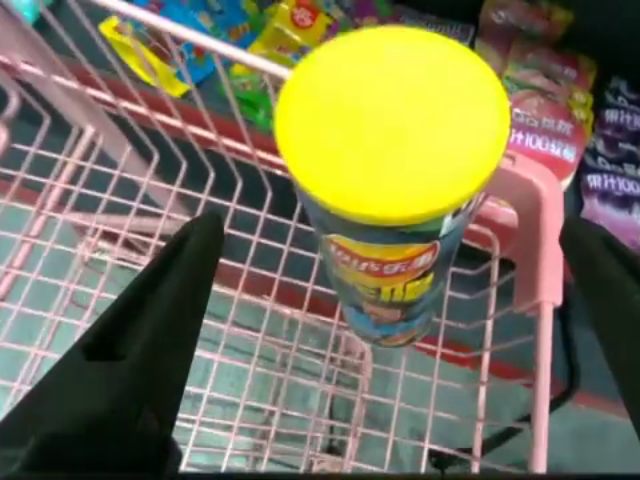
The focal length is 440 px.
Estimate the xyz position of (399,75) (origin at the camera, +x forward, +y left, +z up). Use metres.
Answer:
(0.131, -0.024, 0.050)

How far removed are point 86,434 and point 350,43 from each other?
12.3 cm

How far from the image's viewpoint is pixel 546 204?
0.217 m

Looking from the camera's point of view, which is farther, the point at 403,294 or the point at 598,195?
the point at 598,195

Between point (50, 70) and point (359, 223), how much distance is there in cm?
31.9

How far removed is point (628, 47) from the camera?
525mm

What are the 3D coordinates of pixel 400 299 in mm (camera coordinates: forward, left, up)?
(188, -36, -26)

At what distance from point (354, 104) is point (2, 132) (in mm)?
372

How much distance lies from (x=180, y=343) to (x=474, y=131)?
0.096 m

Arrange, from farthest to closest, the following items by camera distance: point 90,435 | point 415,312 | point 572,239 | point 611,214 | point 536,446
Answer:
point 611,214, point 415,312, point 536,446, point 572,239, point 90,435

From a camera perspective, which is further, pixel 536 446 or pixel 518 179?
pixel 518 179

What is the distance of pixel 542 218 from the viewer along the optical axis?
0.216 metres

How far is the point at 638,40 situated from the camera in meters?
0.514

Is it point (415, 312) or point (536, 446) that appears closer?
point (536, 446)

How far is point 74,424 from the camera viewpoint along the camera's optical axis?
7.0 cm

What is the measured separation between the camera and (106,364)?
8.1 cm

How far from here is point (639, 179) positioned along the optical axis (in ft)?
1.544

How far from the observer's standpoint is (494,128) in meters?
0.122

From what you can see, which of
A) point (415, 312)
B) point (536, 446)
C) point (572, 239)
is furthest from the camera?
point (415, 312)

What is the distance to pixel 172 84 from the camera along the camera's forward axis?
0.470 meters

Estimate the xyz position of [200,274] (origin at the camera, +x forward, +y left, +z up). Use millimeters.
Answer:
(114, 30, -9)

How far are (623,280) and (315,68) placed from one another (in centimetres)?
10.3

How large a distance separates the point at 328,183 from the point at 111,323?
6.3 cm
